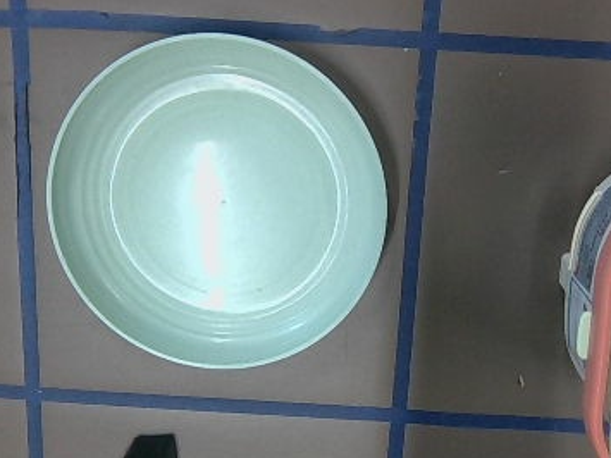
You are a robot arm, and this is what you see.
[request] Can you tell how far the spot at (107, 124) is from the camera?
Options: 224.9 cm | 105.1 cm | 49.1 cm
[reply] 49.1 cm
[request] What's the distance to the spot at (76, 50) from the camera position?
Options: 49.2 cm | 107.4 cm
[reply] 49.2 cm
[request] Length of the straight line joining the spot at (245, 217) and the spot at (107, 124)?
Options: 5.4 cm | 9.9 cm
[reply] 9.9 cm
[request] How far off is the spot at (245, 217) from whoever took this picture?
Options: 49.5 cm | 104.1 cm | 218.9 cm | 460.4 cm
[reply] 49.5 cm
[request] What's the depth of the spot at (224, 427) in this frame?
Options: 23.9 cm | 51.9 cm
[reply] 51.9 cm
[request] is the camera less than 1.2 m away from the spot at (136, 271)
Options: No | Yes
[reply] Yes
